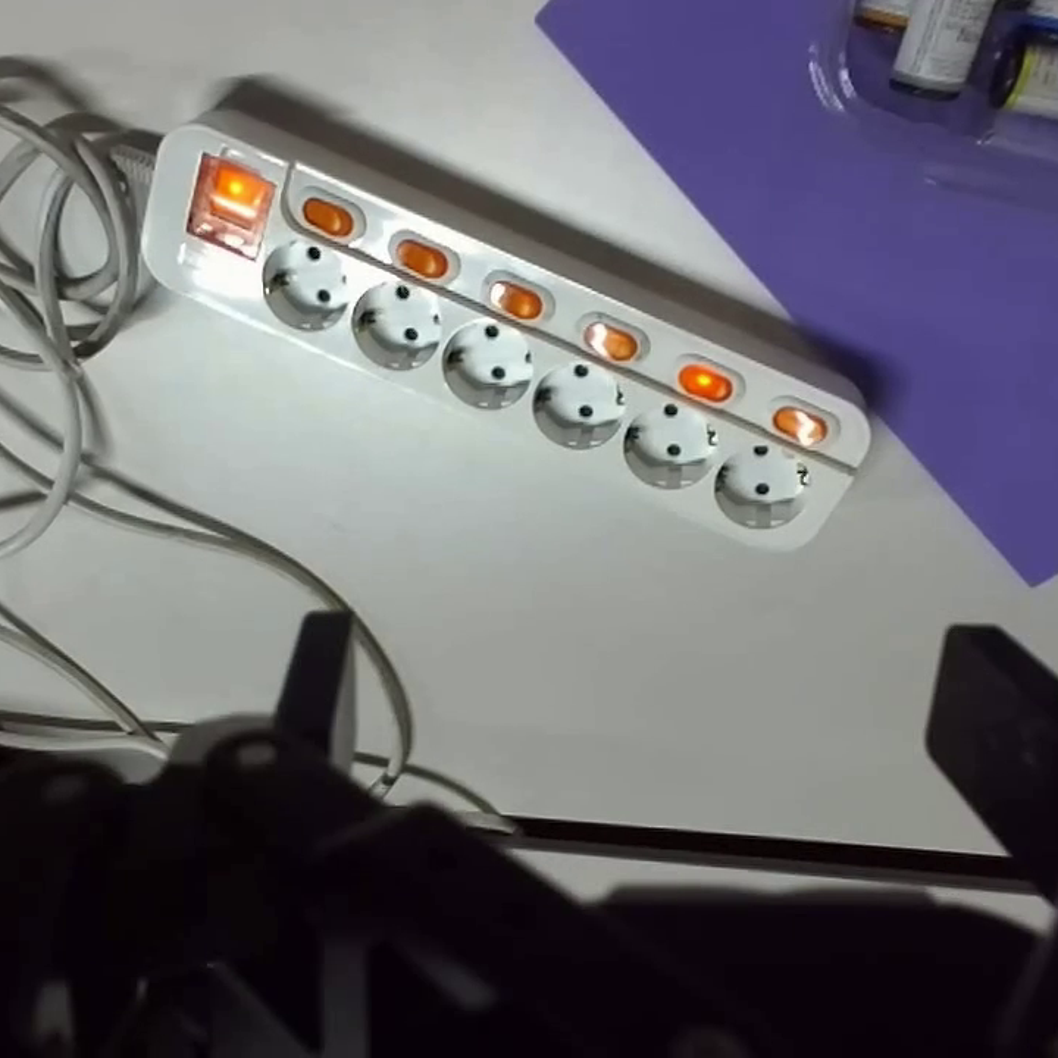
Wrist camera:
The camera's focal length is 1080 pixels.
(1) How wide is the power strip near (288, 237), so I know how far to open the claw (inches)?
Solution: 3 in.
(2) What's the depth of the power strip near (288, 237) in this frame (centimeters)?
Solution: 45 cm.
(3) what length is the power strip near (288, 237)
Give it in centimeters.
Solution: 31 cm.
